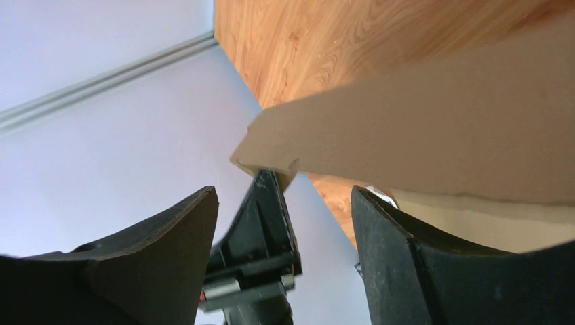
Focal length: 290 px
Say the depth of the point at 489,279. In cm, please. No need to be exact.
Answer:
5 cm
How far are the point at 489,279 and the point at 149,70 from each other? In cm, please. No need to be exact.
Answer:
83 cm
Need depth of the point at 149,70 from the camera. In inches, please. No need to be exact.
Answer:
29 in
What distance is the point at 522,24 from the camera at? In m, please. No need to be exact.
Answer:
0.22 m
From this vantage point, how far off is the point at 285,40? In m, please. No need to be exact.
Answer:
0.50 m
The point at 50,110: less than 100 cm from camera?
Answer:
yes
